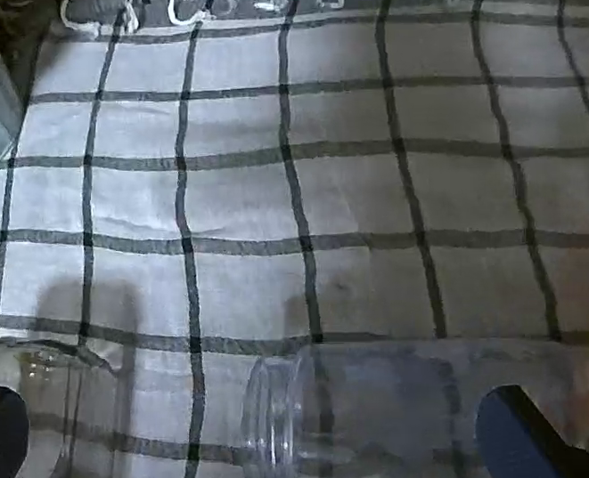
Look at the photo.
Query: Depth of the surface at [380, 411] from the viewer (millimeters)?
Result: Around 226 mm
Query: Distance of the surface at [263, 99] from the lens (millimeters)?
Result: Around 311 mm
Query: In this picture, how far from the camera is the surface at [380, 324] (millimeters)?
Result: Around 248 mm
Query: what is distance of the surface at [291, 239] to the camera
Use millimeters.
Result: Around 271 mm
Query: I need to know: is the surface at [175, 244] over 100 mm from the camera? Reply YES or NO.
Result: YES
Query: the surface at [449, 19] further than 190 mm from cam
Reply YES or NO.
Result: YES
